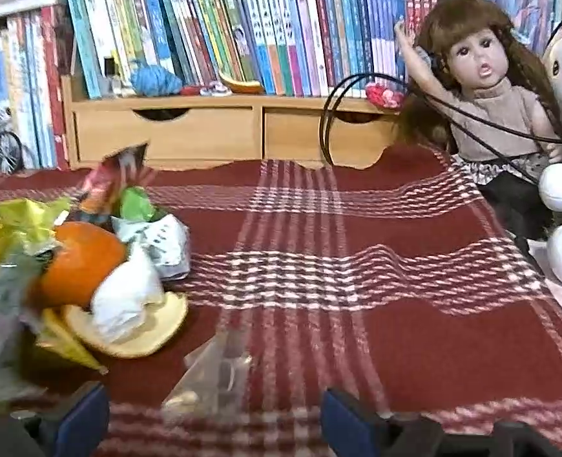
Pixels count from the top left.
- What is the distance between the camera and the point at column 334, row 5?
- 57 centimetres
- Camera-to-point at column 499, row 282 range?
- 30 centimetres
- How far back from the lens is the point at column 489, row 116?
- 47 centimetres
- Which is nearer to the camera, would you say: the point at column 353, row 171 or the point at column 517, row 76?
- the point at column 517, row 76
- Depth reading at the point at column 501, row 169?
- 47 centimetres
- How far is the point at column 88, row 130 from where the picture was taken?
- 59 centimetres
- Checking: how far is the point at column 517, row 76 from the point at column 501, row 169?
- 10 centimetres
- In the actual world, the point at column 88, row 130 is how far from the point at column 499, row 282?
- 51 centimetres
